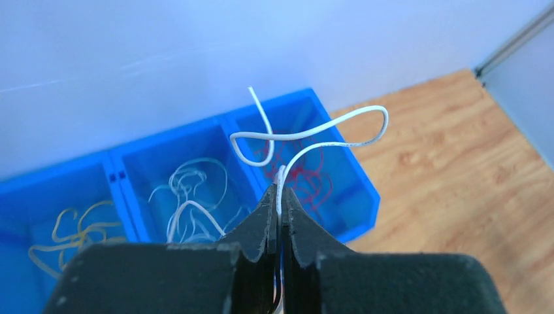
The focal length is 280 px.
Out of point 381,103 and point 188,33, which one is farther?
point 381,103

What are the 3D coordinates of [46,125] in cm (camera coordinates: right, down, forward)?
(-23.3, -3.3, 27.7)

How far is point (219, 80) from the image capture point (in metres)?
0.337

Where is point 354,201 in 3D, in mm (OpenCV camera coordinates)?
(114, 65, 445)

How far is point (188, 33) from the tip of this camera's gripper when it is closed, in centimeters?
19.3

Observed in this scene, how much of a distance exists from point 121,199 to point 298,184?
277 millimetres

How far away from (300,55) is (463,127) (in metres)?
0.504

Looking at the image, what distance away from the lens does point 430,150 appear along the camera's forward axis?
60.8cm

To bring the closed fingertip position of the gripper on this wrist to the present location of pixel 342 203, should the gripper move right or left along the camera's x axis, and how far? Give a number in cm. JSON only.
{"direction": "right", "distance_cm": 10.3}

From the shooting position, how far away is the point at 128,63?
0.257 meters

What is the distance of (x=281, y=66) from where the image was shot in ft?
1.219

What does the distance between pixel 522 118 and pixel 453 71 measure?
0.795 feet

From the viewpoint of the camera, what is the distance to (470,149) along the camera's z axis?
0.638 metres

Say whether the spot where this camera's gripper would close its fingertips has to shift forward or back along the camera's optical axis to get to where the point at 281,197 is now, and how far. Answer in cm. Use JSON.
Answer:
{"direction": "back", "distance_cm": 2.6}

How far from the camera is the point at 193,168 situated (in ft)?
1.474

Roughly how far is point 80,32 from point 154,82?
0.274 ft

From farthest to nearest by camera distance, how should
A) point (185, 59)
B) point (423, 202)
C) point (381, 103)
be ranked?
point (381, 103)
point (423, 202)
point (185, 59)

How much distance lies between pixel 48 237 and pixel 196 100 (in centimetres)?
28.4

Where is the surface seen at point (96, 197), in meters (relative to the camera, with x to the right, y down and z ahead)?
(-0.265, 0.054, 0.399)

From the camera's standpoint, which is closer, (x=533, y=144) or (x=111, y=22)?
(x=111, y=22)

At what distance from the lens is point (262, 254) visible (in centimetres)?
6.9

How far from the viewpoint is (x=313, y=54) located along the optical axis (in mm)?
380

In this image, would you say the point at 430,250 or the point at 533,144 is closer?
the point at 430,250

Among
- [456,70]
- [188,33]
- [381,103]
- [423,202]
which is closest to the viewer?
[188,33]

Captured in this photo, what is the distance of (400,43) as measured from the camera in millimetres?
467

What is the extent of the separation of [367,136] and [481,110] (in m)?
0.353

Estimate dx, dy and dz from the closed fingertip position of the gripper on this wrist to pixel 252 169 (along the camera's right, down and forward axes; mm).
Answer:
(-38, -5, 227)
